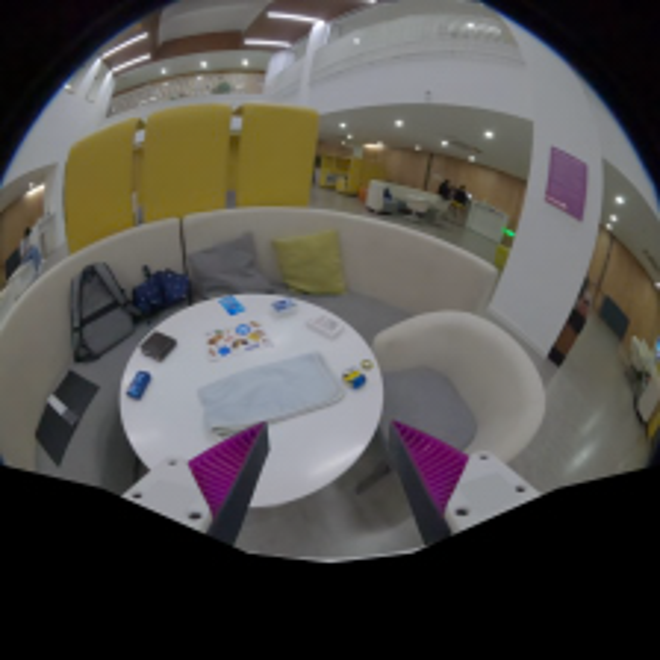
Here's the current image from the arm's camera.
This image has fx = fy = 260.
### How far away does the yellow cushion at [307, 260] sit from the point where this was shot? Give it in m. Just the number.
1.511

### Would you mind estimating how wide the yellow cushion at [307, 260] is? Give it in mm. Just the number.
363

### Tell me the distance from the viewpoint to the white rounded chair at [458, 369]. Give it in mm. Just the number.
1021

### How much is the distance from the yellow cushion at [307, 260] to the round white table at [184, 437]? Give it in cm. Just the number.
122.7

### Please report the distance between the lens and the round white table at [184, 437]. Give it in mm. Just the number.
507

